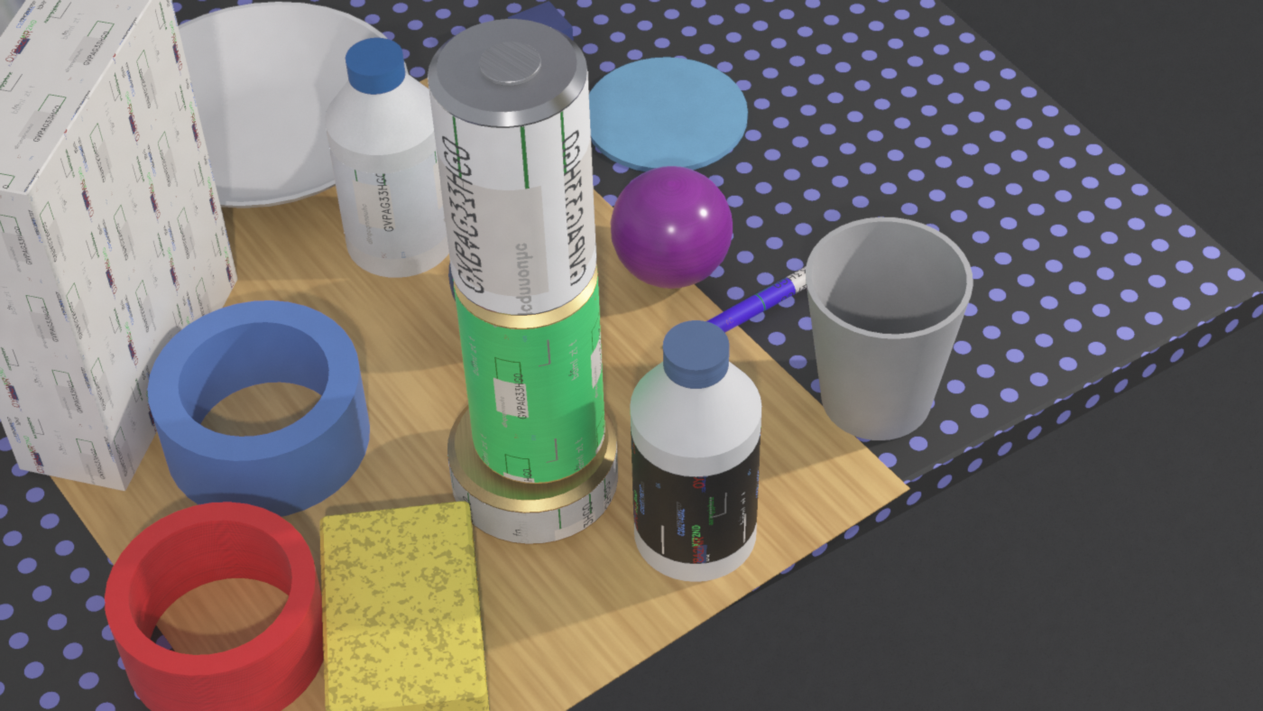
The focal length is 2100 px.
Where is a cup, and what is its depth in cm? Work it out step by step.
Pixel: (884, 298)
Edges: (881, 217), (909, 432)
Size in the image = √((909 − 881)² + (432 − 217)²) = 217 px
Real size ≈ 11.2 cm
Distance = focal length × real size / size in the image = 2100 × 11.2 / 217 = 108.4 cm
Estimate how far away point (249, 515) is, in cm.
100.5
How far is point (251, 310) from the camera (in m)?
1.09
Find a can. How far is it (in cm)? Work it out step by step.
Pixel: (535, 387)
Edges: (466, 386), (602, 369)
Size in the image = √((602 − 466)² + (386 − 369)²) = 137 px
Real size ≈ 6.4 cm
Distance = focal length × real size / size in the image = 2100 × 6.4 / 137 = 98.1 cm
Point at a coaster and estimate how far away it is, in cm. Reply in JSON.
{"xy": [667, 114], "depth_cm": 125.1}
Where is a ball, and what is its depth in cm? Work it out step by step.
Pixel: (671, 226)
Edges: (671, 166), (671, 288)
Size in the image = 288 − 166 = 122 px
Real size ≈ 6.5 cm
Distance = focal length × real size / size in the image = 2100 × 6.5 / 122 = 111.9 cm
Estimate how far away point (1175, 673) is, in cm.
169.3
